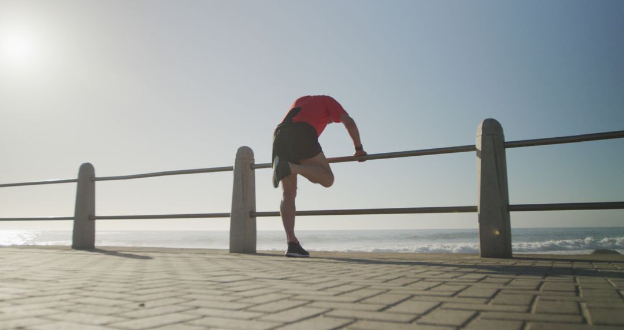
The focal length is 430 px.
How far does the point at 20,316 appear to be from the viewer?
144cm

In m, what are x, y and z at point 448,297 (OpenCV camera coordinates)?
(0.54, 0.52, 1.70)

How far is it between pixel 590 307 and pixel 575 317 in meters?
0.21

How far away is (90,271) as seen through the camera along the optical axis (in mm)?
2863

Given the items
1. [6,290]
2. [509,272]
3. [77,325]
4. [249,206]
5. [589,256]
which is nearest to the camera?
[77,325]

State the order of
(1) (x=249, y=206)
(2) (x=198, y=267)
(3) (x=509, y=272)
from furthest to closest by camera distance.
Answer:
(1) (x=249, y=206) > (2) (x=198, y=267) > (3) (x=509, y=272)

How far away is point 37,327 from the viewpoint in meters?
1.29

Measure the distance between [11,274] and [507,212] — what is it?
12.3 ft

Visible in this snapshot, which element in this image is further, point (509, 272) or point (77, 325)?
point (509, 272)

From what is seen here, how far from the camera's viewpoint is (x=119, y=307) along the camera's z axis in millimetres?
1604

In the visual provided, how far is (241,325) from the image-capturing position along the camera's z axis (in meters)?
1.29

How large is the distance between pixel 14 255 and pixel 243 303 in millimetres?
3937

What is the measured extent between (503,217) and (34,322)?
11.5ft

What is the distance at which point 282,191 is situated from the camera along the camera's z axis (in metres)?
4.14

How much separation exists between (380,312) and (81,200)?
6025 mm

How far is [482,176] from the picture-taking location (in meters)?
3.89

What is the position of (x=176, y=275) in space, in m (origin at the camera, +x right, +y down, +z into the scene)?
(-0.82, 0.67, 2.61)

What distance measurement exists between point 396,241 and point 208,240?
493 inches

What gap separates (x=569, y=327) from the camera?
3.97 feet

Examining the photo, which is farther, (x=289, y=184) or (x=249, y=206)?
(x=249, y=206)

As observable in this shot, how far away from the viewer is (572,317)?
4.38ft

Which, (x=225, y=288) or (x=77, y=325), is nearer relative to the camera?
(x=77, y=325)

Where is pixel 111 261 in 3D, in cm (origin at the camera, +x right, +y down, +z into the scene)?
(-173, 83, 373)
